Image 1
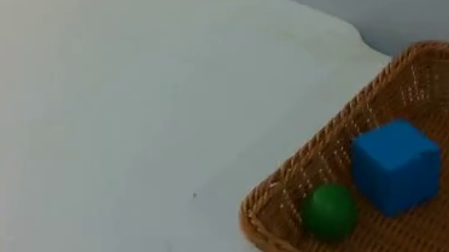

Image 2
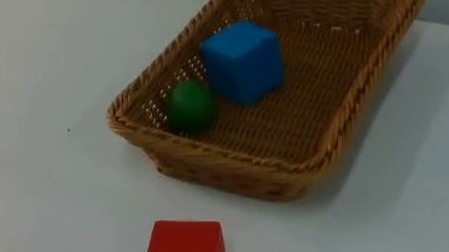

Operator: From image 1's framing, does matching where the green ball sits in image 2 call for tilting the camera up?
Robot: no
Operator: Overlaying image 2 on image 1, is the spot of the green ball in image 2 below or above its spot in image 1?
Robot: above
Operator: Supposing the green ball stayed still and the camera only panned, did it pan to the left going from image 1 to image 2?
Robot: no
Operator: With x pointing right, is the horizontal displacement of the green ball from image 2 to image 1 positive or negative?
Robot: positive
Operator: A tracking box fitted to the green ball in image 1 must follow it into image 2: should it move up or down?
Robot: up
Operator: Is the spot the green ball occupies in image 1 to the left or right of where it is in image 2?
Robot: right
